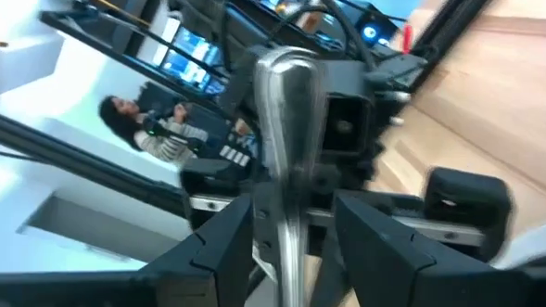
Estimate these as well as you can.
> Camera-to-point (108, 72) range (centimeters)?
341.8
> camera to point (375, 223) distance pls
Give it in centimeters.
8.2
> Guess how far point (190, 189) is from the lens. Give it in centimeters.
20.3
